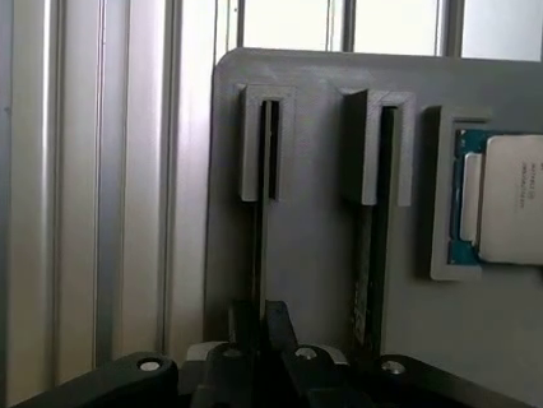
sensor-to-grey slotted plastic holder at x=306, y=256 distance: 178 millimeters.
the spot at pixel x=371, y=228 / the grey slotted plastic holder at x=306, y=256 distance: 25 millimeters.
the spot at pixel x=505, y=202 depth estimate: 171 millimeters.
the spot at pixel x=383, y=309 depth estimate: 159 millimeters.
depth of the spot at pixel x=282, y=315: 143 millimeters.
